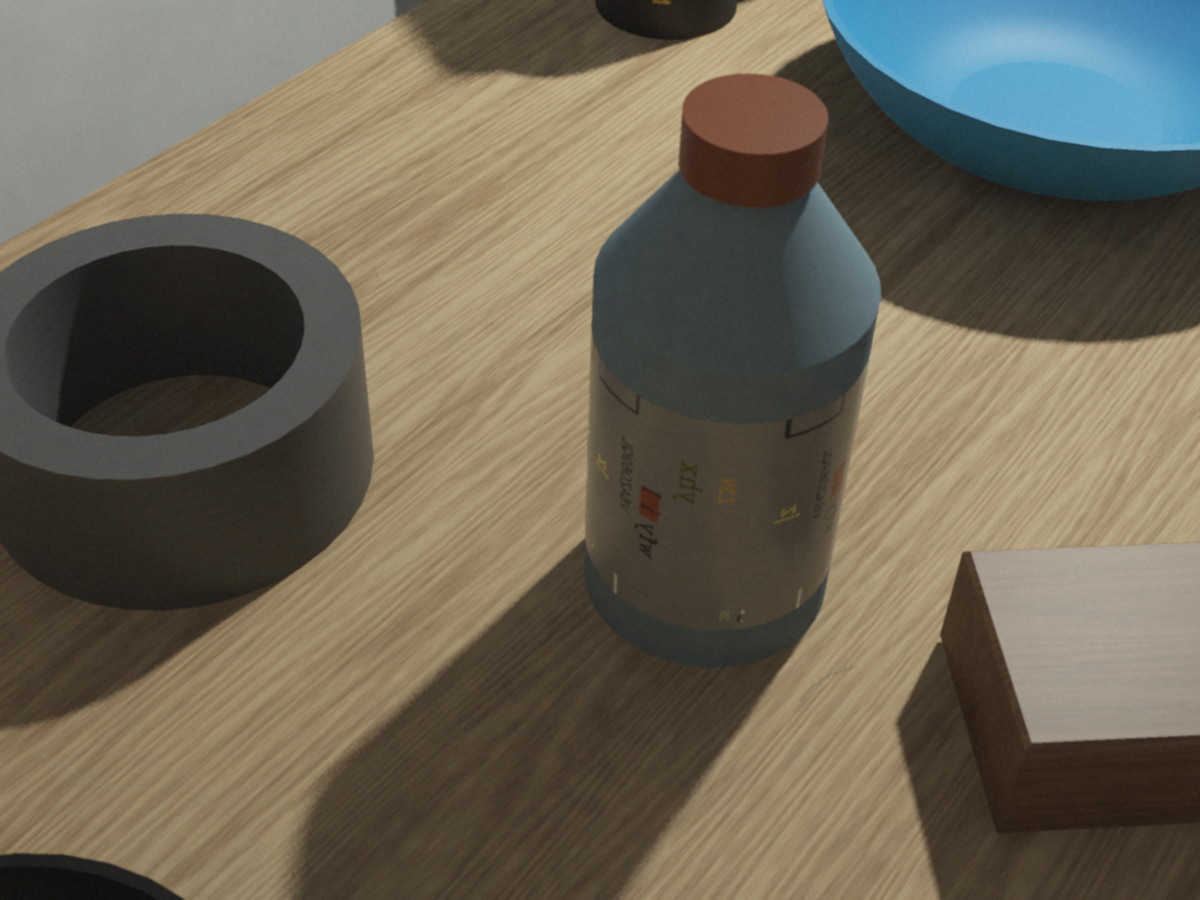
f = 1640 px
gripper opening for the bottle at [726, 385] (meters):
0.062
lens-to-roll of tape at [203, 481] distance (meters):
0.393
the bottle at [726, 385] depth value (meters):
0.346
